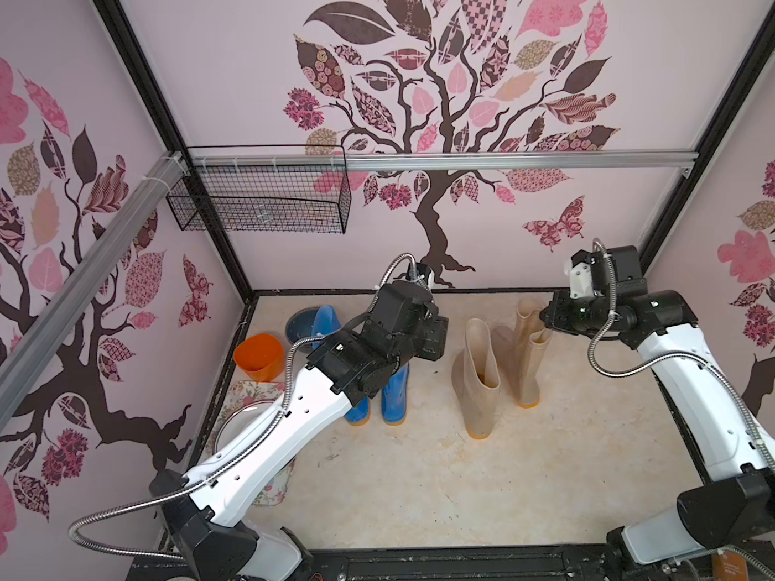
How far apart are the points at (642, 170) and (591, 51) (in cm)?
34.4
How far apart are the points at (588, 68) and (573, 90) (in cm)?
4.5
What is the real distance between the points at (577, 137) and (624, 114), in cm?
10.5
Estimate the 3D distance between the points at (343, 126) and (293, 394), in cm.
68.6
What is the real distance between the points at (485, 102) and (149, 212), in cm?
71.8
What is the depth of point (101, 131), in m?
0.677
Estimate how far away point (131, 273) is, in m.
0.781
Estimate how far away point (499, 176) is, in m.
1.005
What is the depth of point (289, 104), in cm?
85.5
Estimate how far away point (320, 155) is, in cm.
94.0
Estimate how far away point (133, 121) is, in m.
0.810
